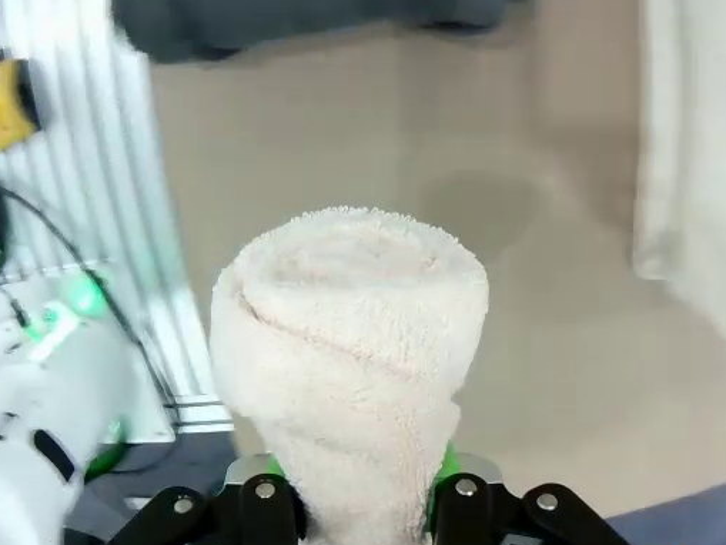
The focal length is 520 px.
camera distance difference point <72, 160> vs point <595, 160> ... 13 cm
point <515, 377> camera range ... 38 cm
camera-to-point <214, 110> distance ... 30 cm
